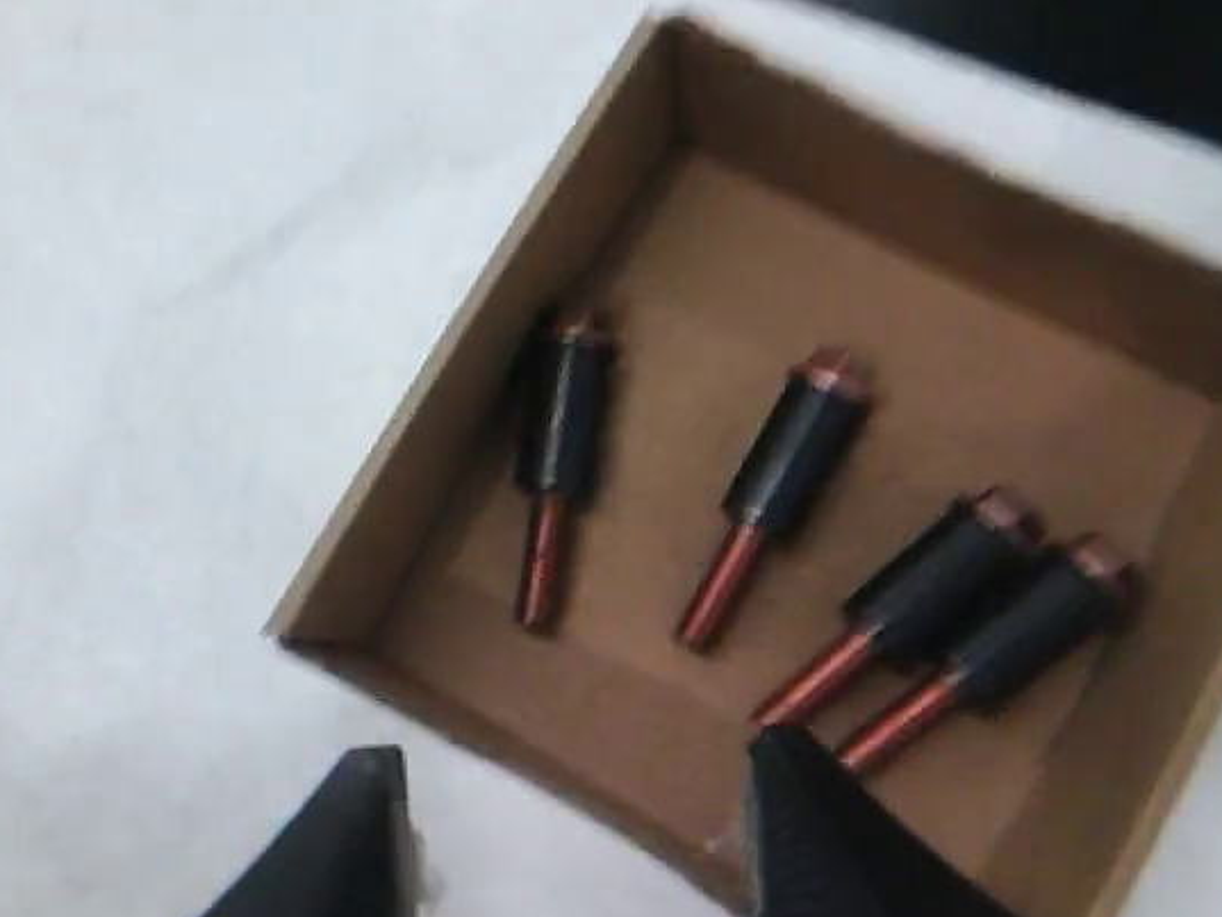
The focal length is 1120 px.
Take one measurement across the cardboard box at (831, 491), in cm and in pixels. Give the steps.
Physical size ≈ 16.3 cm
Edge pixels: (653, 848), (989, 176)
Size in the image = √((989 - 653)² + (848 - 176)²) = 751 px
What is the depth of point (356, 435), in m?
0.278
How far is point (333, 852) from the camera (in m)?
0.092
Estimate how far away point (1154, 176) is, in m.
0.280
